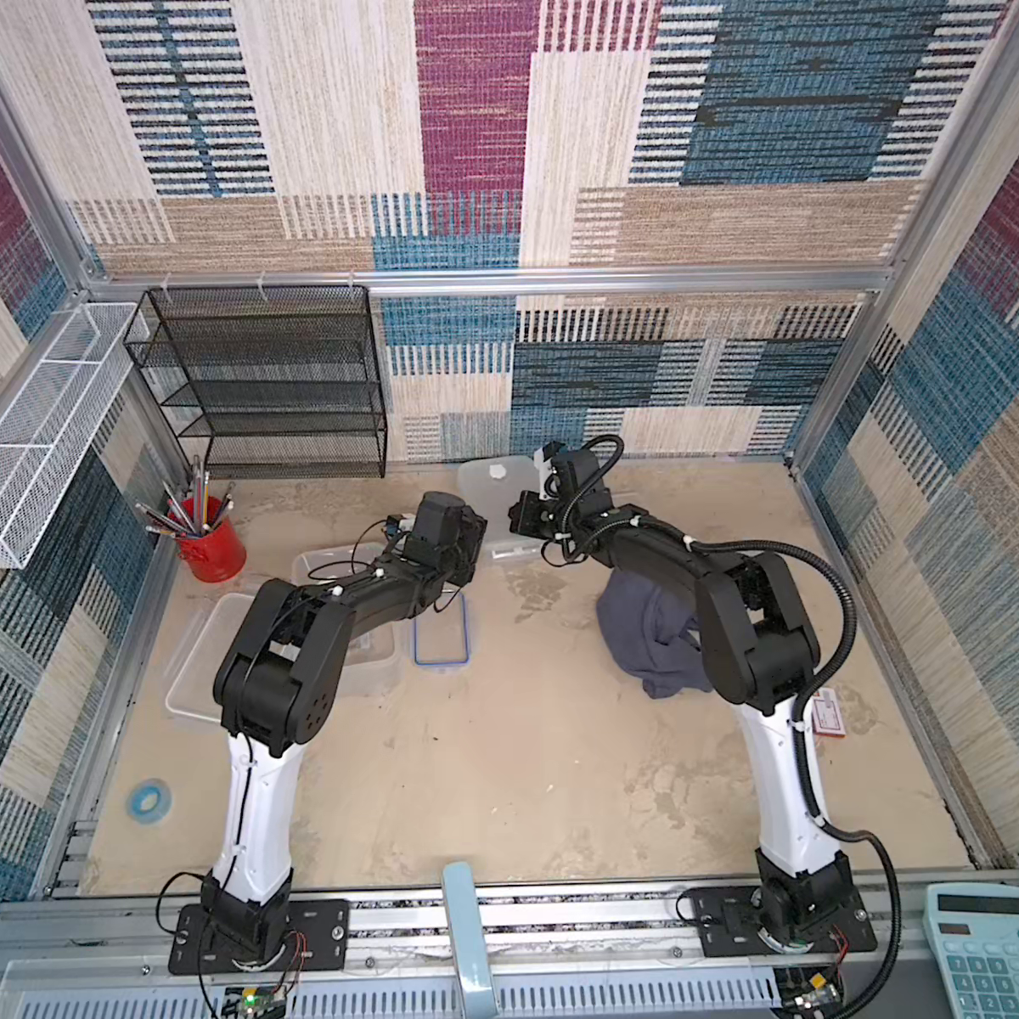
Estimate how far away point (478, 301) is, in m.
1.005
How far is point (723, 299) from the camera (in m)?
1.012
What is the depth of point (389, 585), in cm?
71.9
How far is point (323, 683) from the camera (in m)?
0.566
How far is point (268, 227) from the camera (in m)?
0.899
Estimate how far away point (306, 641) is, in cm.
56.8
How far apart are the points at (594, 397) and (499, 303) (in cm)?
25.9
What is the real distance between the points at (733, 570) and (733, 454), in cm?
70.2
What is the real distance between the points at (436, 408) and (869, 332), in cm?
71.2
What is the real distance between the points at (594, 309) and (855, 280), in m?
0.390
